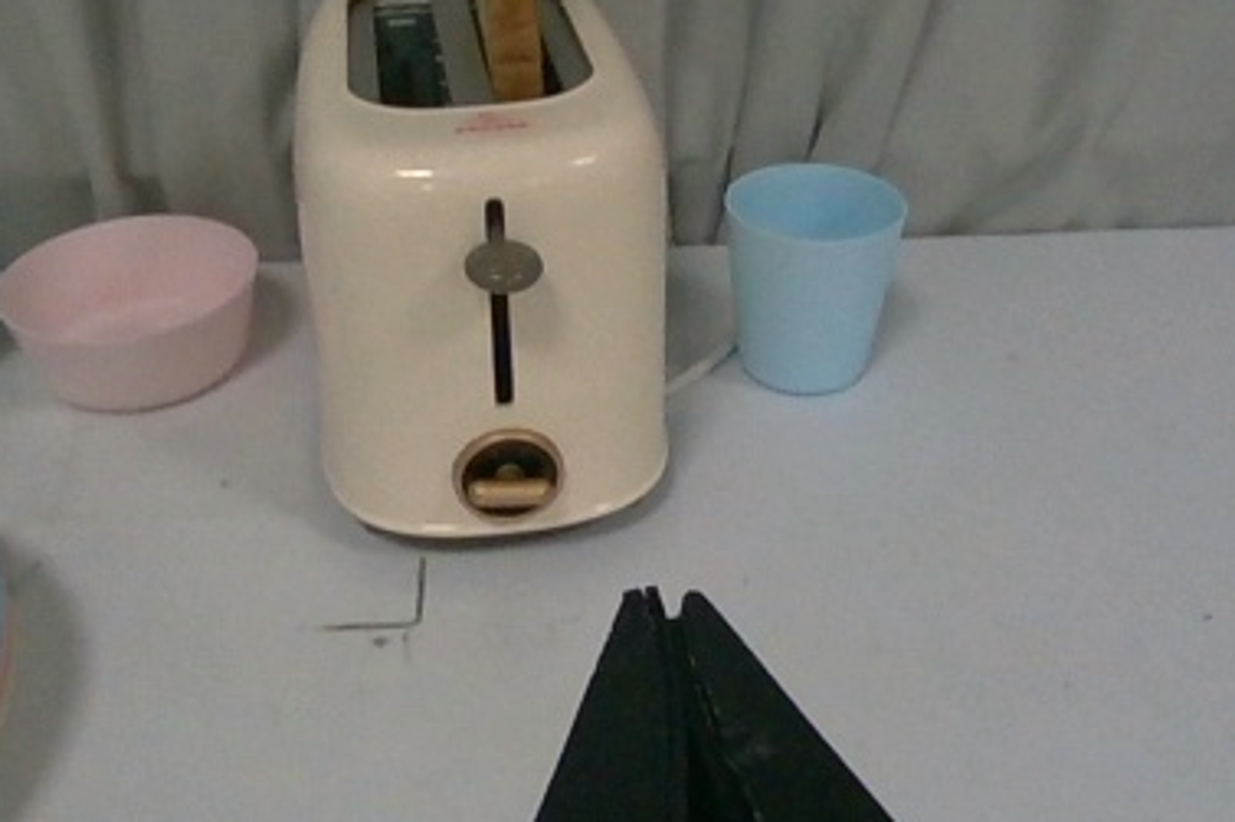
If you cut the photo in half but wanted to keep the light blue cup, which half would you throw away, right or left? left
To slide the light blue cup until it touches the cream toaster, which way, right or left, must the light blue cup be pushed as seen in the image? left
